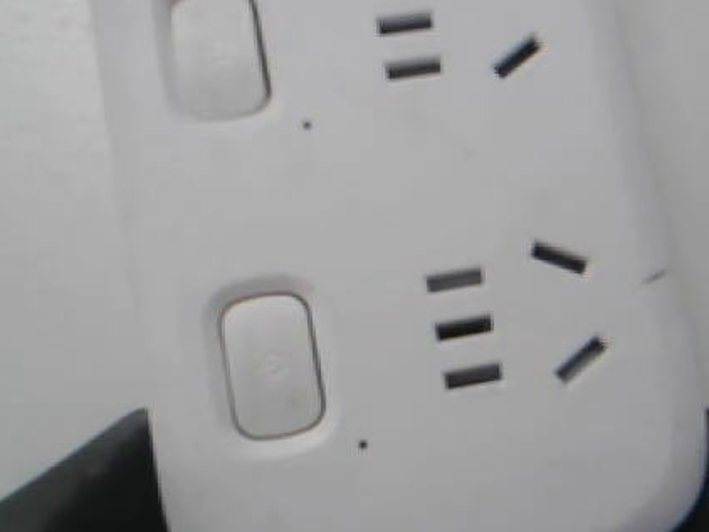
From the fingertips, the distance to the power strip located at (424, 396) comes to 2.7 centimetres.
